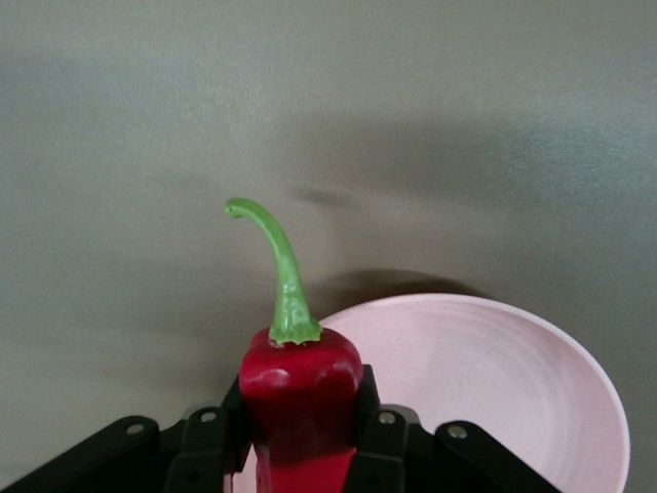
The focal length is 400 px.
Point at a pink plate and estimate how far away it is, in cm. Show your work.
Position in the image: (493, 381)
Edge pixels: (341, 311), (630, 439)
Apparent size = sqrt((630 - 341)**2 + (439 - 311)**2) = 316 px
True size ~ 15.1 cm
Depth = focal length * true size / apparent size = 400 * 15.1 / 316 = 19.1 cm
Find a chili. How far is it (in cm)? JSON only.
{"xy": [303, 385], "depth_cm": 12.0}
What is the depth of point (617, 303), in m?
0.198
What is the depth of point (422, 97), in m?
0.175
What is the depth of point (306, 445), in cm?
12.7
